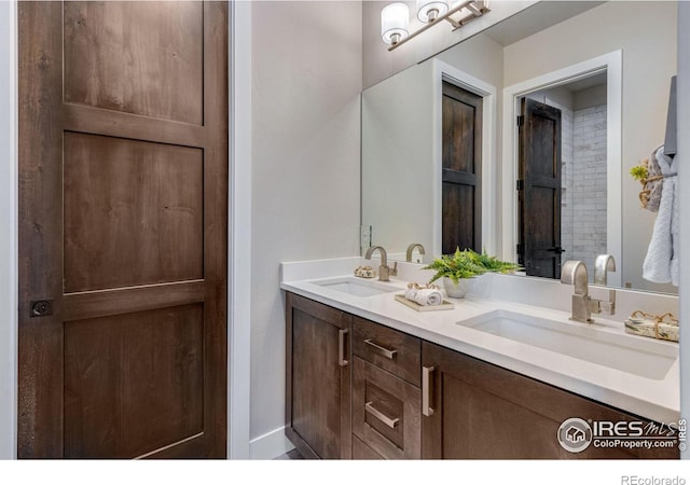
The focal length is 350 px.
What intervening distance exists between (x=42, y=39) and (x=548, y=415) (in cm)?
186

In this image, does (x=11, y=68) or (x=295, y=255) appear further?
(x=295, y=255)

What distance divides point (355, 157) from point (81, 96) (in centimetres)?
125

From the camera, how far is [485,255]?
147cm

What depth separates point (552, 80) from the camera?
4.18 feet

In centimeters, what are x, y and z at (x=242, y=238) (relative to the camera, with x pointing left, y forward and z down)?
(47, 157, -2)

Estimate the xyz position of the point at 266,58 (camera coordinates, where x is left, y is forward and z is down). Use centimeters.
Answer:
(37, 164, -87)

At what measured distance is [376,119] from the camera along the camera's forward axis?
1943mm

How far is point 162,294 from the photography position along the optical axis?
55.9 inches

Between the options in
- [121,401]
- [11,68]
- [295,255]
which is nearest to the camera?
[11,68]

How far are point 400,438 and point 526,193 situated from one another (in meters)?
1.01

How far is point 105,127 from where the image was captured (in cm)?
128

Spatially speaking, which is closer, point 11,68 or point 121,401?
point 11,68

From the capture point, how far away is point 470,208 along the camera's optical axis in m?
1.55

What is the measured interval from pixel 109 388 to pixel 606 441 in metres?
1.57

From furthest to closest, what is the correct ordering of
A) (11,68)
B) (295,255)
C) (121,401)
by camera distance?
(295,255) → (121,401) → (11,68)

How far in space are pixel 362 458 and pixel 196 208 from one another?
1.19m

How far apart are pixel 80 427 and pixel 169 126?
1.19 m

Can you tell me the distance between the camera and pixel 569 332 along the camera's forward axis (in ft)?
3.55

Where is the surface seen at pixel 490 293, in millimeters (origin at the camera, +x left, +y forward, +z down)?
(-604, 1444, 213)

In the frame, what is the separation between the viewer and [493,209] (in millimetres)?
1468

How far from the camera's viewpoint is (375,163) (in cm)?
196

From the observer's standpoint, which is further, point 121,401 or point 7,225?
point 121,401
